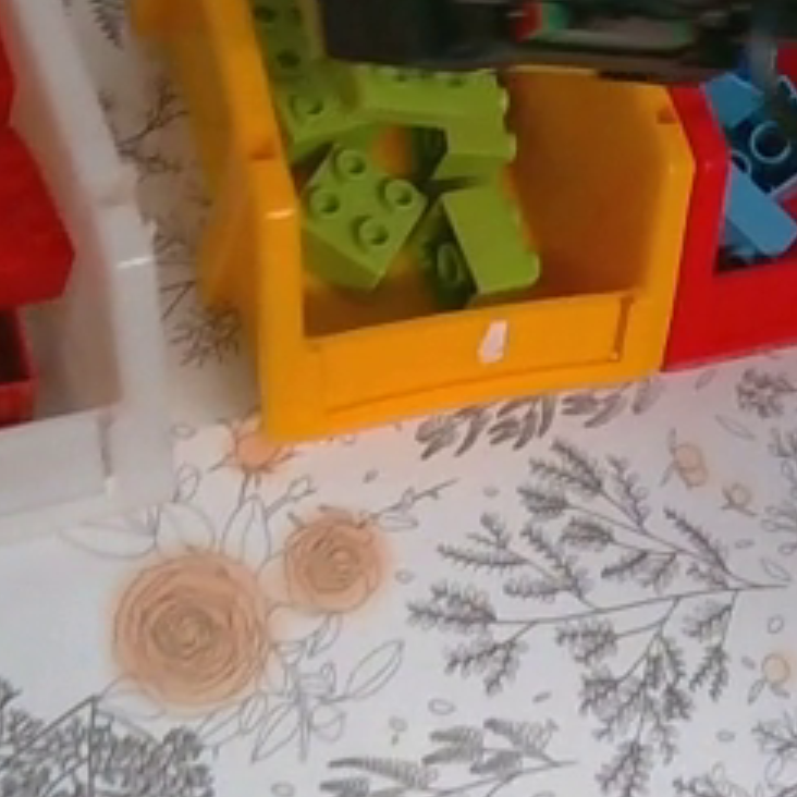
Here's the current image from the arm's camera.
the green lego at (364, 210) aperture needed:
32 millimeters
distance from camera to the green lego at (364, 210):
364 millimeters
